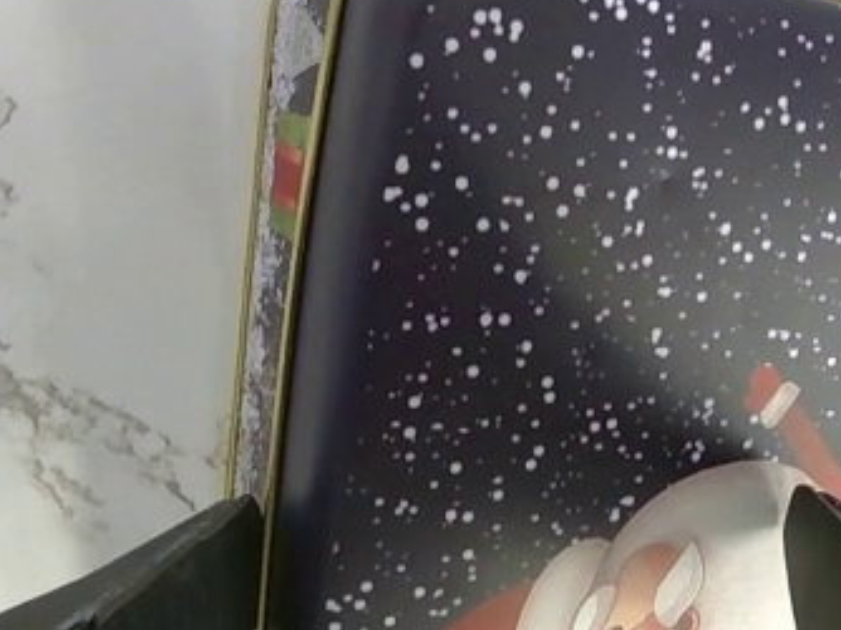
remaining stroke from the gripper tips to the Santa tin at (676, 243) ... 1.7 cm
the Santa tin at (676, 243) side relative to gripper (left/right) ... right
